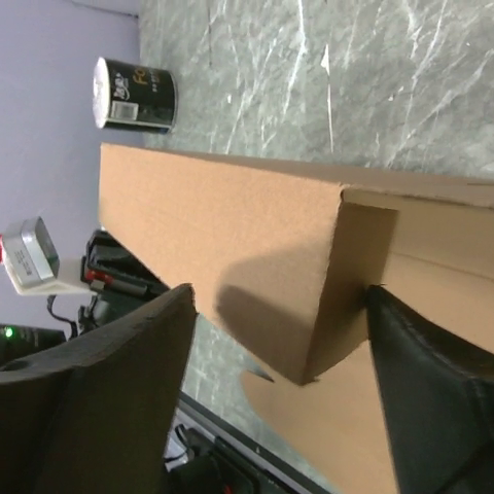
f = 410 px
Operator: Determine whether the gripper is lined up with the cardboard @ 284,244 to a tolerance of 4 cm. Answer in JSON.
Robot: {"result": true}
